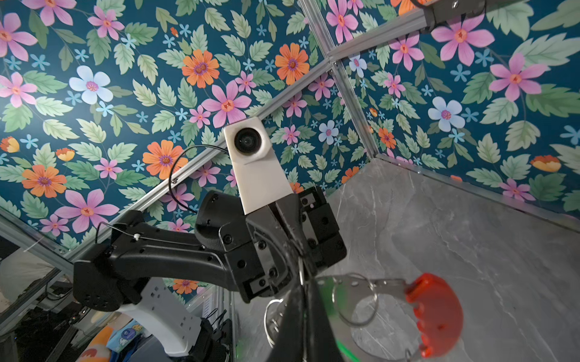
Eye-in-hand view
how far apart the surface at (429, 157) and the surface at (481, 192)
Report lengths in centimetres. 15.9 cm
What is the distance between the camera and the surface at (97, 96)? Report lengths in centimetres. 54.6 cm
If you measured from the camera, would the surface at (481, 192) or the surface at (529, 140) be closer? the surface at (529, 140)
